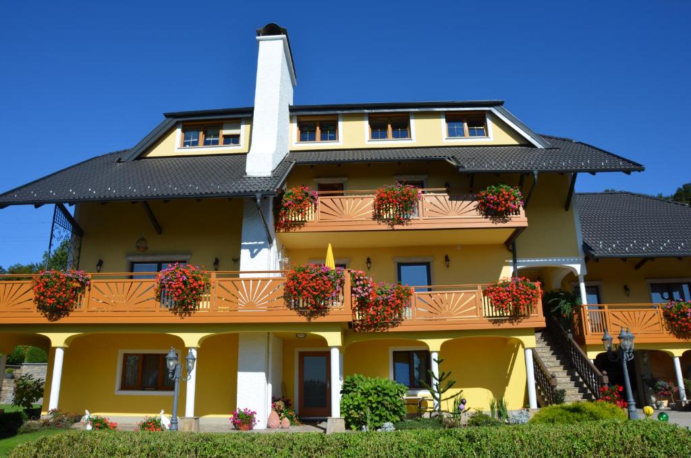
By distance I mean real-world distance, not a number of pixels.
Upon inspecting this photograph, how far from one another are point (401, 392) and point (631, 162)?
10361 mm

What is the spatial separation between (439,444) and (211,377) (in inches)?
346

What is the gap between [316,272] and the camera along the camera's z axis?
1412cm

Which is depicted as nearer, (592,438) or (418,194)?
(592,438)

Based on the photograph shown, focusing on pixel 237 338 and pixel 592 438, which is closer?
pixel 592 438

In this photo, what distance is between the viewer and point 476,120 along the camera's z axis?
1995 centimetres

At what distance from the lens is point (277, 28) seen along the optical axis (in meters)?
19.4

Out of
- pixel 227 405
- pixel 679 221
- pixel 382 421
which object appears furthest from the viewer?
pixel 679 221

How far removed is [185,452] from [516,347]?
11.1 metres

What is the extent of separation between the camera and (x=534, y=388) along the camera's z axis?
15.0m

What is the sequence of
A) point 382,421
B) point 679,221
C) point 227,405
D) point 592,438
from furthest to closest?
point 679,221 > point 227,405 > point 382,421 > point 592,438

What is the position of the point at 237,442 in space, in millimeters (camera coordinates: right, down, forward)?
(-1876, 3706, 9367)

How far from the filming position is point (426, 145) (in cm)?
1944

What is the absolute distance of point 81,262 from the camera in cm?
1770

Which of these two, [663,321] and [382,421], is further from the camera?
[663,321]

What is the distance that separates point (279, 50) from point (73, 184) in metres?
8.16

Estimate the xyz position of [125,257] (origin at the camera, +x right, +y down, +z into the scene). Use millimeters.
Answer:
(-7147, 922, 17594)

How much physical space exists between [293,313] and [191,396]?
341 cm

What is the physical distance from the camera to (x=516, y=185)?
1828 cm

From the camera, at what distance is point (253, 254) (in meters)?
15.4

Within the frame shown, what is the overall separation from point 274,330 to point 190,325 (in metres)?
2.29

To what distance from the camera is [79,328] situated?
14.8 m

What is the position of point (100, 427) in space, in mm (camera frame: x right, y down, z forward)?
(-5927, 4807, 13102)
